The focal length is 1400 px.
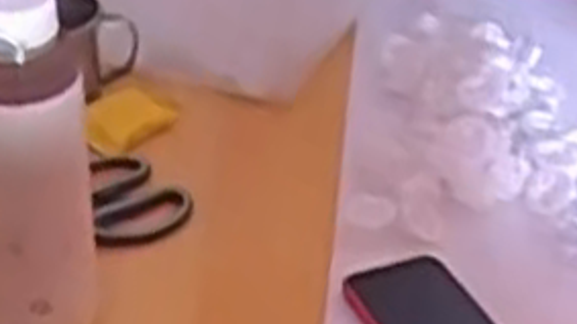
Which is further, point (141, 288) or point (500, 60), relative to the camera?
point (500, 60)

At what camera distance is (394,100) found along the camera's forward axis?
106.7cm

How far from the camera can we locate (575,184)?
3.177 feet

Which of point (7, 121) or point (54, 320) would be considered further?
point (54, 320)

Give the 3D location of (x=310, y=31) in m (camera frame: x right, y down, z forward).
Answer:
(0.019, -0.108, 1.151)

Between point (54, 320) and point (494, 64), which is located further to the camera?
point (494, 64)

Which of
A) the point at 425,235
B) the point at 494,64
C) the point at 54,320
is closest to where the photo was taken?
the point at 54,320

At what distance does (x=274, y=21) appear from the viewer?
3.690 feet

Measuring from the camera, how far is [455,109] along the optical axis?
101.9 centimetres

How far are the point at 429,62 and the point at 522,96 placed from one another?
8.5cm

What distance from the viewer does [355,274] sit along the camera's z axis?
893 millimetres

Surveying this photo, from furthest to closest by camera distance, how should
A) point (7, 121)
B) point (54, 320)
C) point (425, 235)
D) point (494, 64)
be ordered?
point (494, 64) → point (425, 235) → point (54, 320) → point (7, 121)

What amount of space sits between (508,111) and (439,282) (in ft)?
0.643

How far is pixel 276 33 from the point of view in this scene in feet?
3.707

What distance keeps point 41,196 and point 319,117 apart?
333 mm

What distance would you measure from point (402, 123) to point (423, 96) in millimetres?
30

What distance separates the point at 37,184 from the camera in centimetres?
77.7

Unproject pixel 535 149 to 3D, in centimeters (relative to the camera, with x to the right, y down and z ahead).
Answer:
(17.4, -0.9, 99.6)

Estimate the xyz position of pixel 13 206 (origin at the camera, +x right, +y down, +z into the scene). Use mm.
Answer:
(-154, 25, 782)

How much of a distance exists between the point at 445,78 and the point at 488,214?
0.129 meters

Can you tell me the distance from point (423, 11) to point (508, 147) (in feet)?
0.729

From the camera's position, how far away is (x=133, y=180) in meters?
0.979

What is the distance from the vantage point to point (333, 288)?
879mm
